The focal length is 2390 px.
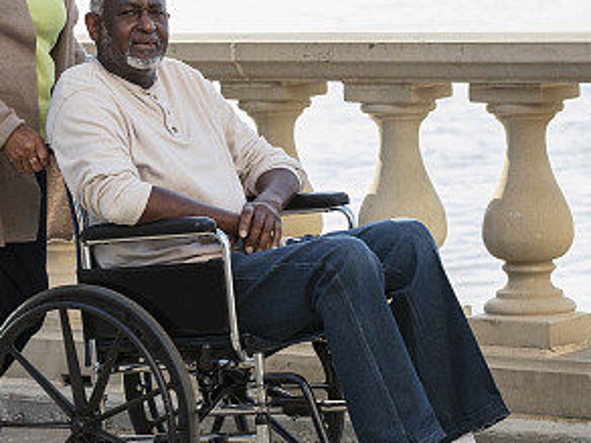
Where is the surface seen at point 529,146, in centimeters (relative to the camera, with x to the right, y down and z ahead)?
(62, -20, 631)

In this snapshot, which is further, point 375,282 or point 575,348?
point 575,348

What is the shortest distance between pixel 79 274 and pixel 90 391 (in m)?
0.49

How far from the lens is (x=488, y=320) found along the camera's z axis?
6.36m

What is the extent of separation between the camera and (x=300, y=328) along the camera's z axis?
512 cm

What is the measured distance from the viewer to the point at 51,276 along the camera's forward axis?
7000 millimetres

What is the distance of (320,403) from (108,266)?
55 cm

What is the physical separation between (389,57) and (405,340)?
124 cm

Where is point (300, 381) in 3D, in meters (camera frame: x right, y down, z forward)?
(0.01, 0.34, 5.08)

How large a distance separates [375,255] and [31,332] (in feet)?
2.65

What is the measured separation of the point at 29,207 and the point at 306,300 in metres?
0.88

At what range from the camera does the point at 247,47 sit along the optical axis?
21.3 ft

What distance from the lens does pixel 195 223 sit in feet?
16.5

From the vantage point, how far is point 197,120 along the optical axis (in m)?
5.44

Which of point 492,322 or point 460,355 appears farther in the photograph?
point 492,322

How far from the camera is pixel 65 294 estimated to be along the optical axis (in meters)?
5.19

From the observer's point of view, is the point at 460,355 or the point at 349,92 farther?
the point at 349,92

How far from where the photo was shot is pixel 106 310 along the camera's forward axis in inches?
202

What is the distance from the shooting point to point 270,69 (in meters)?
6.51

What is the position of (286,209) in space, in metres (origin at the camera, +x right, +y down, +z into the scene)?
(-0.02, -0.03, 5.44)

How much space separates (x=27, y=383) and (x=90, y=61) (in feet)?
5.54
